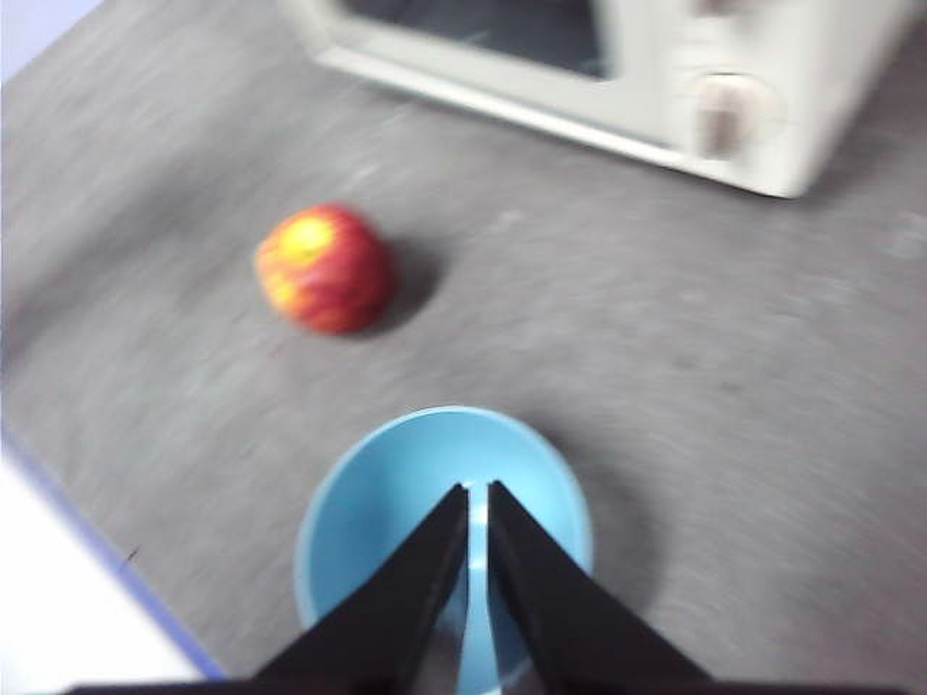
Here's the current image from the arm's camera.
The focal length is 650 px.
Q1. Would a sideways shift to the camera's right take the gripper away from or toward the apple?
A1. away from

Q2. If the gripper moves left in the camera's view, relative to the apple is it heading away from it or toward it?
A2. toward it

